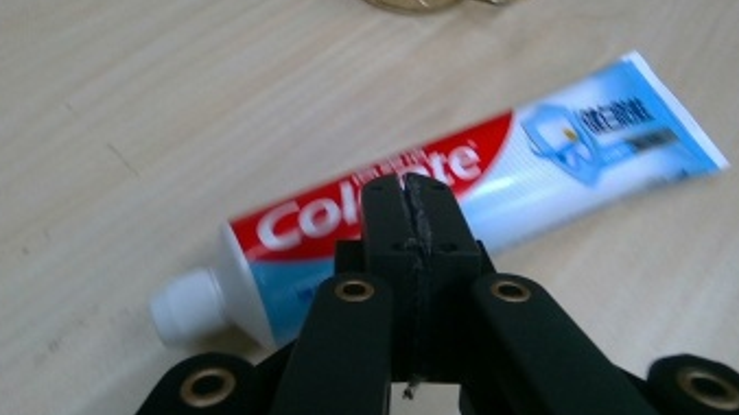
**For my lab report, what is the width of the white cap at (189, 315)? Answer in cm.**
About 2 centimetres across.

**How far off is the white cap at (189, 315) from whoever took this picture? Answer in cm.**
Roughly 13 centimetres from the viewpoint.

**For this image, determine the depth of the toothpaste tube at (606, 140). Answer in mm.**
Close to 161 millimetres.

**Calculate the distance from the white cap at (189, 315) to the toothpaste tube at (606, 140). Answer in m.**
Roughly 0.15 metres.

